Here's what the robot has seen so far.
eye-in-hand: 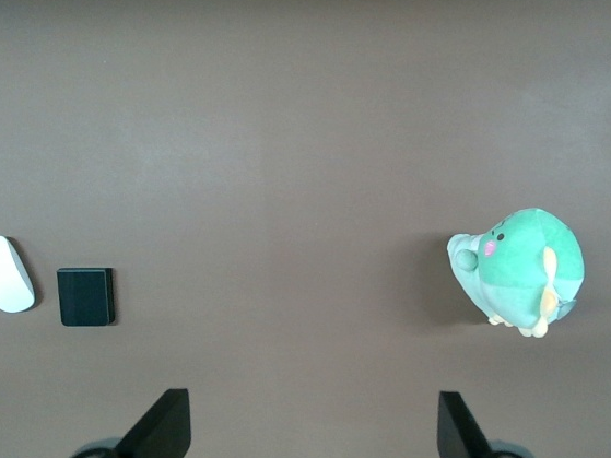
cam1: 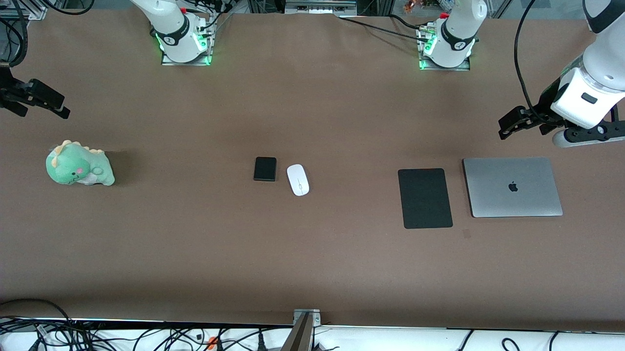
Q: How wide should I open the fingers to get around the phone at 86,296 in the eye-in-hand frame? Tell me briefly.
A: Around 7.8 centimeters, I'd say.
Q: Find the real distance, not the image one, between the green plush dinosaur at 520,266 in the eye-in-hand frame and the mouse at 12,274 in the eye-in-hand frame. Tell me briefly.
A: I'd say 68.2 centimeters.
